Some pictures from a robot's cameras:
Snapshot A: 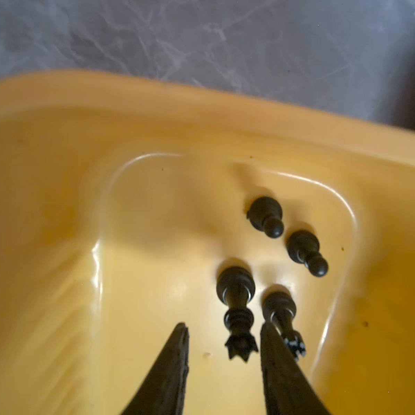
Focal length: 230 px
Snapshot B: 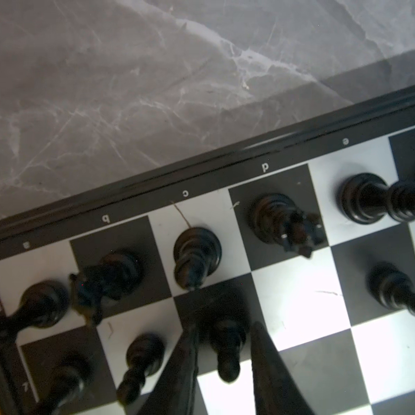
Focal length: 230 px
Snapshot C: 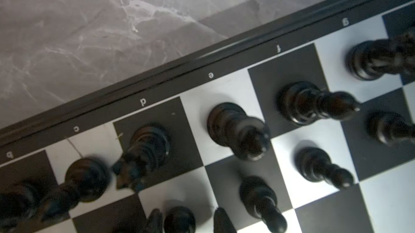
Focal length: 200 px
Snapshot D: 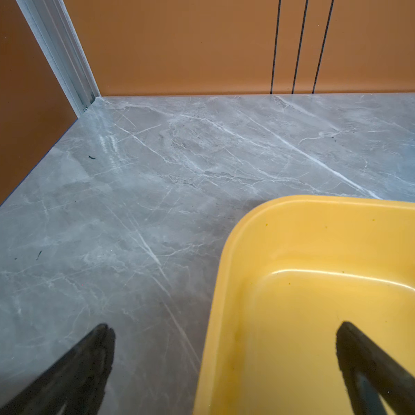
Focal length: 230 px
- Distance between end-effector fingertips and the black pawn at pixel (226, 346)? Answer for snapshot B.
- about 0.5 cm
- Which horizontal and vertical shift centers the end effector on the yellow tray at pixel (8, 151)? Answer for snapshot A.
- left by 5.1 cm and up by 7.3 cm
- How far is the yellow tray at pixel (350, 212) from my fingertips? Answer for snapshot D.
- about 10.0 cm
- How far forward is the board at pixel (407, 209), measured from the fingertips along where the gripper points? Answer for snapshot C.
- about 0.8 cm
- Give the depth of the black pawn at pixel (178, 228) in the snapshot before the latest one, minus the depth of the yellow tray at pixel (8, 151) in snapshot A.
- 3.7 cm
